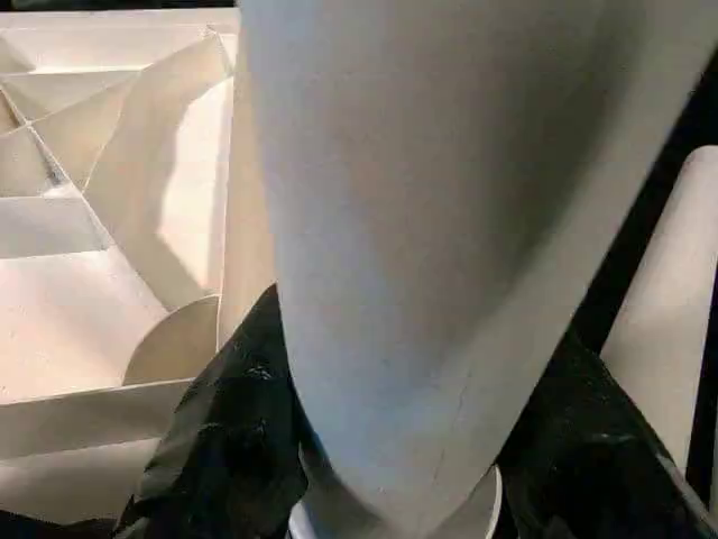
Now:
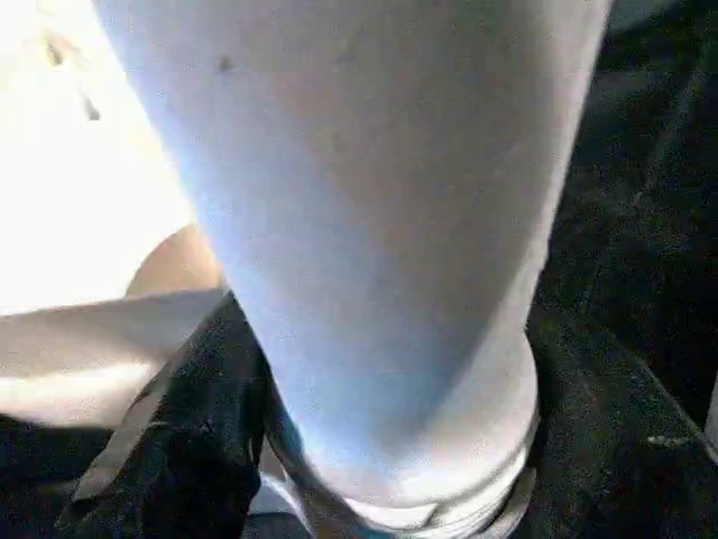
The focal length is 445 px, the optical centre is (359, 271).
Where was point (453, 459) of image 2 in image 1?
out of view
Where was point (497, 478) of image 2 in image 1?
out of view
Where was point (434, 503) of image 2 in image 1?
out of view
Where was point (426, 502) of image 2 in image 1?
out of view
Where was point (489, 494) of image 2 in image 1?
out of view
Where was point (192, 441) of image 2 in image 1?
on the gripper
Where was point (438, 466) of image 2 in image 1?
out of view
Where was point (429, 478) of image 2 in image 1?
out of view
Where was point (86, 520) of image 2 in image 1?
on the gripper
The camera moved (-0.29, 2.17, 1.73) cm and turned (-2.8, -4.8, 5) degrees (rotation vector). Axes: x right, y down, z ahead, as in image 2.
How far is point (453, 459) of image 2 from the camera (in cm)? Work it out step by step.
Match in image 1: out of view, so can't triangulate
Estimated depth ≈ 7.2 cm
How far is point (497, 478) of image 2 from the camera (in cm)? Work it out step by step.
Match in image 1: out of view, so can't triangulate
Estimated depth ≈ 7.5 cm
